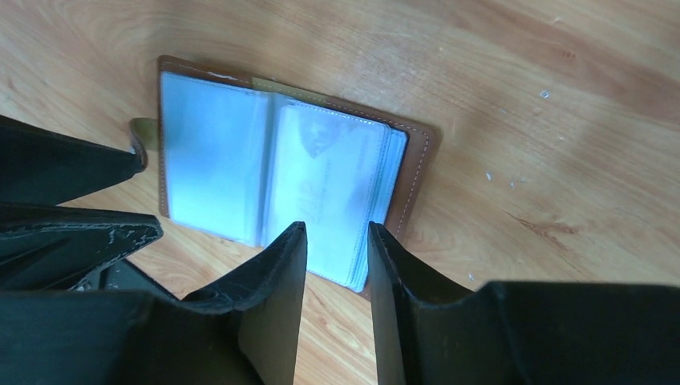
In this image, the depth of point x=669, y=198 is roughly 13.3 cm.
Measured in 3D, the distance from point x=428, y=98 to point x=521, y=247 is 8.2 cm.
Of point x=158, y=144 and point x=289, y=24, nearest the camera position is point x=289, y=24.
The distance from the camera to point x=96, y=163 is 16.8 cm.
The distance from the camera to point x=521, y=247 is 16.1 cm.
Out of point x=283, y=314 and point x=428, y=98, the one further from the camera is point x=428, y=98.
